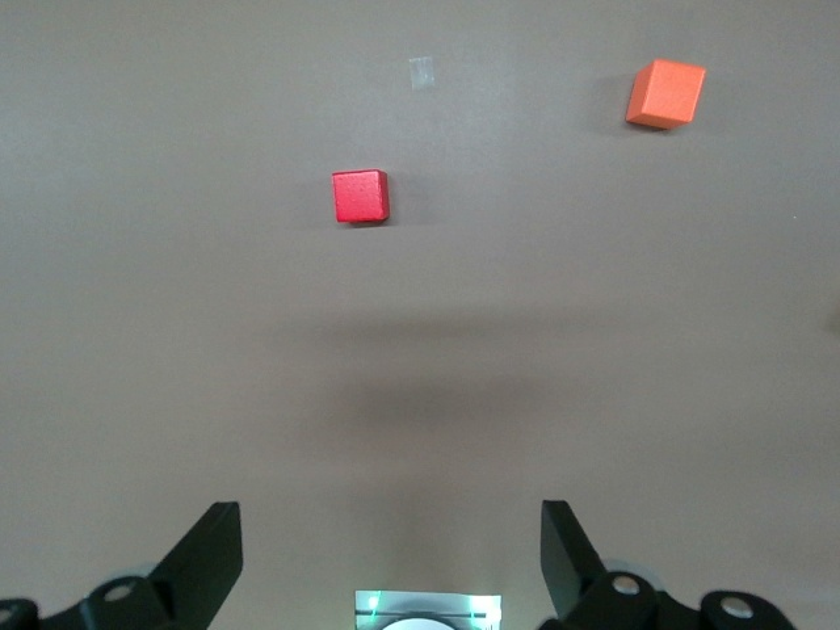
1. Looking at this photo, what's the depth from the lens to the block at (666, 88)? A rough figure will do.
The distance between the lens and the block at (666, 88) is 48cm.
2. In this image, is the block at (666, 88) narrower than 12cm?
Yep
